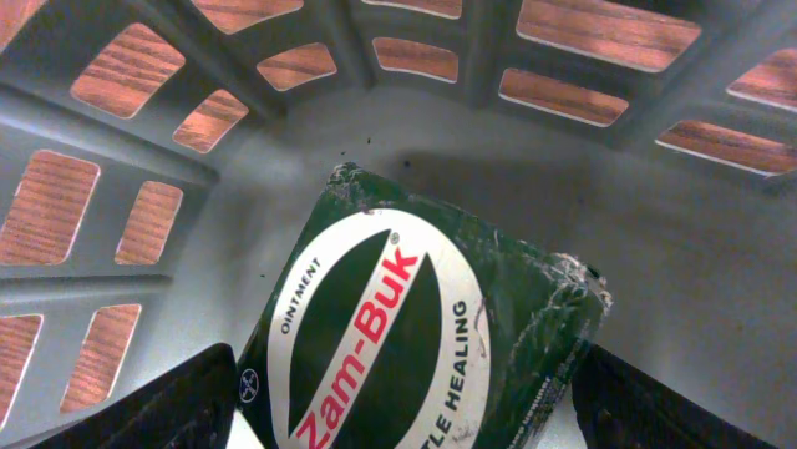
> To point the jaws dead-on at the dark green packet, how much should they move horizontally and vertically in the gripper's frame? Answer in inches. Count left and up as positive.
-0.2, 0.9
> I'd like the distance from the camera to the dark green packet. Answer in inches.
2.9
